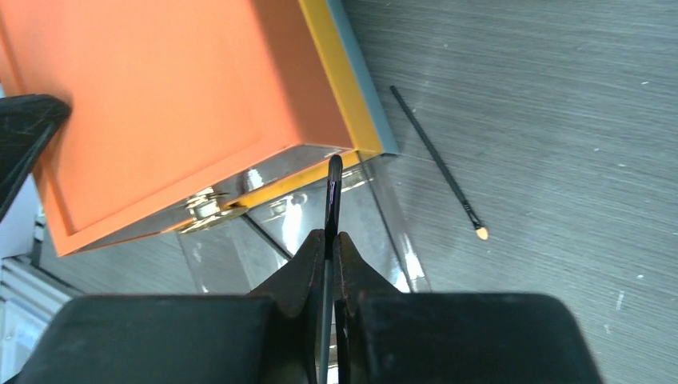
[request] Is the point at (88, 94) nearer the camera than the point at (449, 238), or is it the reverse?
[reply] The point at (88, 94).
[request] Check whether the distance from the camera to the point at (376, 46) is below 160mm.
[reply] No.
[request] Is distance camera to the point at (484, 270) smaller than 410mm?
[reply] Yes.
